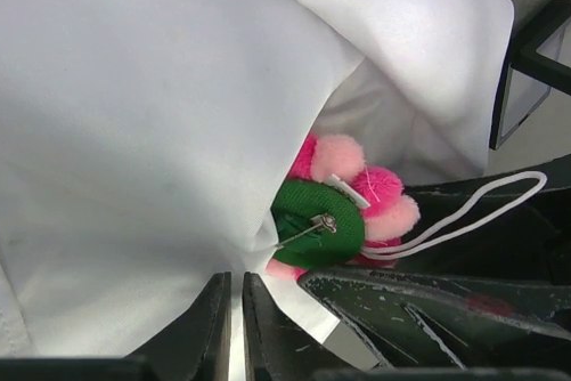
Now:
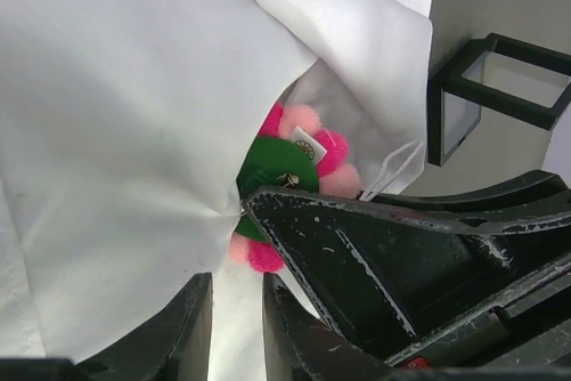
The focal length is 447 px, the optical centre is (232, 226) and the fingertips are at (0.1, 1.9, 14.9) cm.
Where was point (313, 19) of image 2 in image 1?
[366, 17]
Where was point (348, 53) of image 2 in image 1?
[405, 54]
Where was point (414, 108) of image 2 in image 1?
[480, 104]
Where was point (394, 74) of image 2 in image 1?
[461, 70]
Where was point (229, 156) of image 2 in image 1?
[258, 193]
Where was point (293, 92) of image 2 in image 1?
[331, 98]
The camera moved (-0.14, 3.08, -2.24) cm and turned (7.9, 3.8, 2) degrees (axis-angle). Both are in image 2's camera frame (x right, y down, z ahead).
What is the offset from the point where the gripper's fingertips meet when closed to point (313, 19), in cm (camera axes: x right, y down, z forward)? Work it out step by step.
Same point in image 1: (366, 17)
Lens distortion: small
Corrected for the turn = (366, 17) rotated by (-7.9, -3.8, -2) degrees = (322, 87)
Disparity in y = 87 − 19 = 68 px
Pixels from centre = 87 − 226 = -139 px
Depth = (focal length × move down − pixels from centre × move ahead) / disparity = (447 × 3.08 − (-139) × (-2.24)) / 68 = (1376.76 − 311.36) / 68 = 1065.4 / 68 = 15.7 cm
Right of the camera = (x − centre x) × depth / focal length = (313 − 232) × 15.7 / 447 = 2.8 cm
Down from the camera = (y − centre y) × depth / focal length = (19 − 226) × 15.7 / 447 = -7.3 cm
Offset = (right, down, depth) − fingertips = (2.8, -7.3, 15.7) − (0.1, 1.9, 14.9) = (2.7, -9.2, 0.8) cm
Is that point where the fingertips would close? no
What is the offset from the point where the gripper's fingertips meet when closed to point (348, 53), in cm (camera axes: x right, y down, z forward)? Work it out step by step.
Same point in image 1: (405, 54)
Lens distortion: small
Corrected for the turn = (405, 54) rotated by (-7.9, -3.8, -2) degrees = (361, 120)
Disparity in y = 120 − 53 = 67 px
Pixels from centre = 120 − 226 = -106 px
Depth = (focal length × move down − pixels from centre × move ahead) / disparity = (447 × 3.08 − (-106) × (-2.24)) / 67 = (1376.76 − 237.44) / 67 = 1139.32 / 67 = 17.0 cm
Right of the camera = (x − centre x) × depth / focal length = (348 − 232) × 17.0 / 447 = 4.4 cm
Down from the camera = (y − centre y) × depth / focal length = (53 − 226) × 17.0 / 447 = -6.6 cm
Offset = (right, down, depth) − fingertips = (4.4, -6.6, 17.0) − (0.1, 1.9, 14.9) = (4.3, -8.5, 2.1) cm
Is that point where the fingertips would close? no
